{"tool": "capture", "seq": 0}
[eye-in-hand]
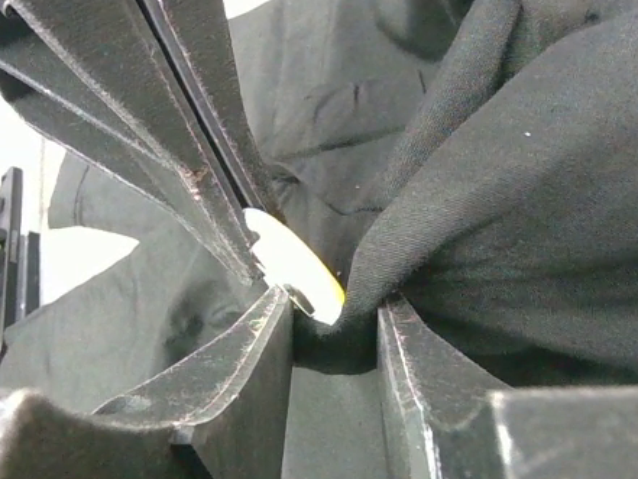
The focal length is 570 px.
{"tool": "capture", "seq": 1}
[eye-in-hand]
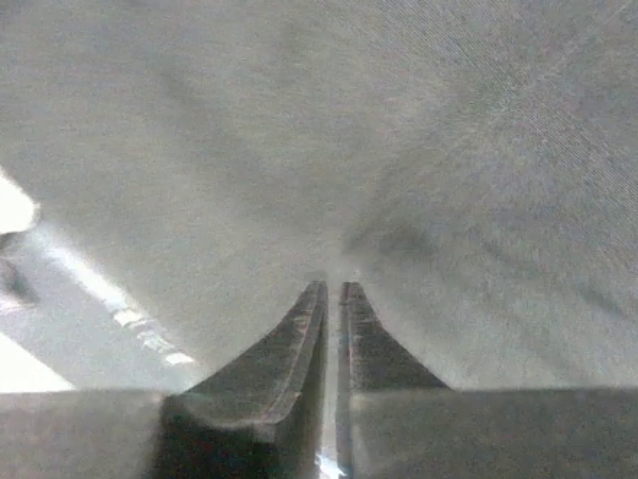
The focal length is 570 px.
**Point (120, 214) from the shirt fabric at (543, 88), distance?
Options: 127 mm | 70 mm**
127 mm

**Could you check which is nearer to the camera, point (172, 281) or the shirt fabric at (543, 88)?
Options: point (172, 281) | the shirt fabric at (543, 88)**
the shirt fabric at (543, 88)

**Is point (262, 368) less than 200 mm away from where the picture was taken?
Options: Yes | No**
Yes

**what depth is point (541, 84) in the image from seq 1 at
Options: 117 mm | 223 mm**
117 mm

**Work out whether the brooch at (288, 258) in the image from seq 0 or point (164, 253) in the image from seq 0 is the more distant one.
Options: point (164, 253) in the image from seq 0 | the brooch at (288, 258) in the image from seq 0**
point (164, 253) in the image from seq 0

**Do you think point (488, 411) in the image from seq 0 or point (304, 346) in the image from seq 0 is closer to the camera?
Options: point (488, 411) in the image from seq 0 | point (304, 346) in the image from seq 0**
point (488, 411) in the image from seq 0

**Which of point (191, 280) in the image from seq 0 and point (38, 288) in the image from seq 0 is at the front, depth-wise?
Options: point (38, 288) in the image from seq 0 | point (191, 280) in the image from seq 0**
point (191, 280) in the image from seq 0

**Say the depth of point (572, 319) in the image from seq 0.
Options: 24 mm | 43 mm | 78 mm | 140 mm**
140 mm

